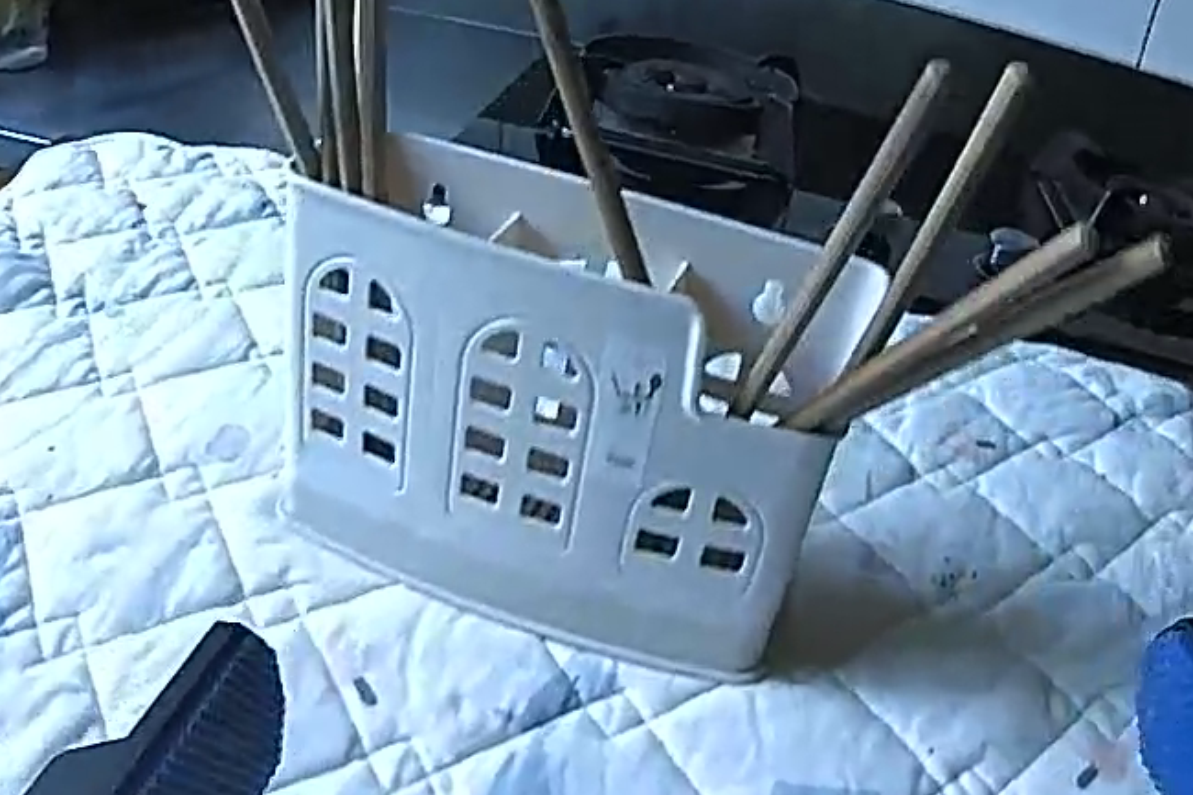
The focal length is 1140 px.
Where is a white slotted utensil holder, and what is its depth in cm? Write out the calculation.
Position in the image: (505, 430)
Edges: (292, 329), (821, 481)
Size in pixels = sqrt((821 - 292)^2 + (481 - 329)^2) = 550 px
True size ≈ 18.2 cm
Depth = focal length * true size / size in pixels = 1140 * 18.2 / 550 = 37.7 cm
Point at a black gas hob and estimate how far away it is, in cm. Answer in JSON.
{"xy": [709, 131], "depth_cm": 89.5}
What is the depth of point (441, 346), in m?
0.347
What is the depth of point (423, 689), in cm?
34.7
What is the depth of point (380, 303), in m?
0.350
